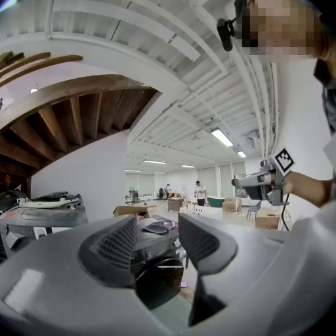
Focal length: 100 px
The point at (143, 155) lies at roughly 161.5 in from the camera.
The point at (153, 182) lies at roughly 247.4 in from the camera.
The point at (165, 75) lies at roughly 31.3 in from the camera.
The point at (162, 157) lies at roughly 175.8 in from the camera.
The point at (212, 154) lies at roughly 172.1 in from the camera.
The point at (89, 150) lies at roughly 56.5 in from the camera.
